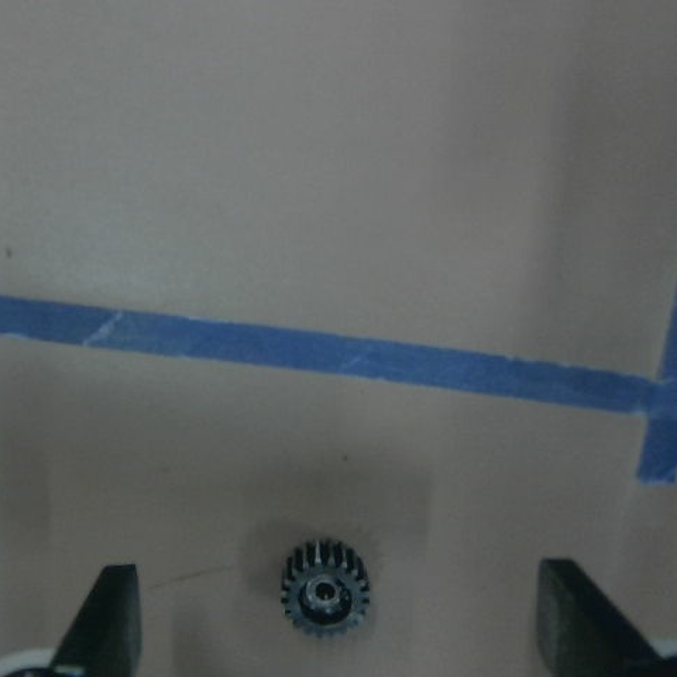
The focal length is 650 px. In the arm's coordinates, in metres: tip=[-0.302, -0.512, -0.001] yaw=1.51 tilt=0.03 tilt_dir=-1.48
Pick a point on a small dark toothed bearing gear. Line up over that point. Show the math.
Small dark toothed bearing gear: pixel (325, 577)
Where the gripper would land: (333, 573)
Error right in the image ≈ -0.002 m
Error up in the image ≈ -0.001 m
Image right, in the arm's axes = (cos(yaw), sin(yaw)) = (cos(1.51), sin(1.51)) = (0.061, 0.998)
Image up, in the arm's axes = (-sin(yaw), cos(yaw)) = (-0.998, 0.061)
Move = error right × image right + error up × image up = -0.002 × (0.061, 0.998) + (-0.001) × (-0.998, 0.061) = (0.001, -0.002) m
Target = tip + move = (-0.302, -0.512) + (0.001, -0.002) = (-0.301, -0.514) m
Distance to move = √(0.001² + (-0.002)²) = 0.002 m
Already lined up (within 0.02 m)? 0.002 < 0.02, so yes
